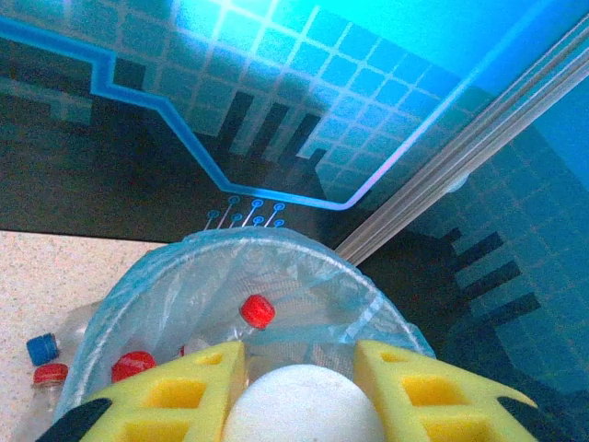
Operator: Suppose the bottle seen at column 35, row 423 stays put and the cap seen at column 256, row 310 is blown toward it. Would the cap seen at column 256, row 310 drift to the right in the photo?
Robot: no
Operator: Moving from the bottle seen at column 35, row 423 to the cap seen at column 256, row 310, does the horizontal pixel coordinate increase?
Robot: yes
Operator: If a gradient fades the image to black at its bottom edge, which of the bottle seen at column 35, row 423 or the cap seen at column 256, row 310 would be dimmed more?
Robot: the bottle
